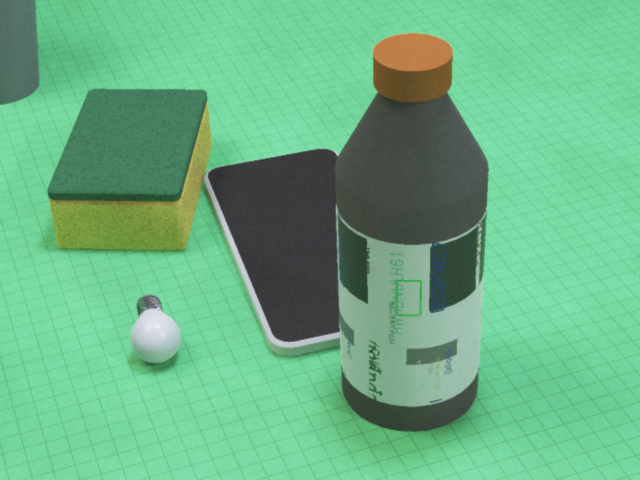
1. Judging by depth only, is the bulb at pixel (154,331) nearer to the viewer than the bottle at pixel (411,244)?
Nope
2. the camera and the phone at pixel (284,244) more than 40 inches apart?
Nope
3. depth of the sponge at pixel (132,170)
Answer in inches. Roughly is fine.
27
4. Camera distance of the surface at (418,302)? Answer in inches. Roughly is fine.
21
5. How far is the sponge at pixel (132,170) to the surface at (177,427)? Answer in inches. Roughly is fine.
6
